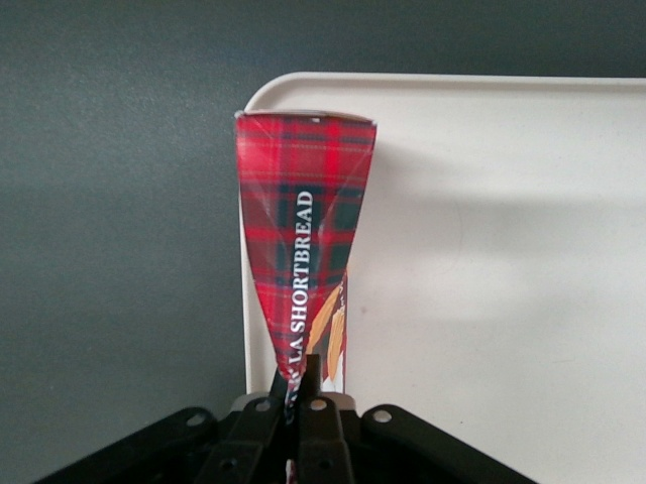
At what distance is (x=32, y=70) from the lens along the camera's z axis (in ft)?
0.67

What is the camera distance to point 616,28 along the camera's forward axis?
0.20 m

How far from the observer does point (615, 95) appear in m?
0.21

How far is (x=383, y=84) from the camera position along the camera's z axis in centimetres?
20.3

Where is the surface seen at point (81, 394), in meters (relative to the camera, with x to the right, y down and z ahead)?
(-0.155, 0.093, 0.246)

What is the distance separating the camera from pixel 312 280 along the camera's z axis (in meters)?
0.11

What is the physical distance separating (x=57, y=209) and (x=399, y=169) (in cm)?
19.3

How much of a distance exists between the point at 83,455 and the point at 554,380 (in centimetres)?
30.7

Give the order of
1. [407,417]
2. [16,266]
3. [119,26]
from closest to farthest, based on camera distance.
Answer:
[407,417], [119,26], [16,266]

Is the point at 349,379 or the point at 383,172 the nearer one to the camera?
the point at 383,172

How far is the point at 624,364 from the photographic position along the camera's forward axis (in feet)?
0.79

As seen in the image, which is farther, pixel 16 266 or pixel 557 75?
pixel 16 266

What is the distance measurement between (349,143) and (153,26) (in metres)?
0.16

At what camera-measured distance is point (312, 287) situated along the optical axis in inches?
4.52

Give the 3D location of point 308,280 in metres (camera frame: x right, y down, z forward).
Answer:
(-0.005, 0.010, 0.114)

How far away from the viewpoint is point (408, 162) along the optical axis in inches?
8.40

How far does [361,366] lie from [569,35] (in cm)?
21.3
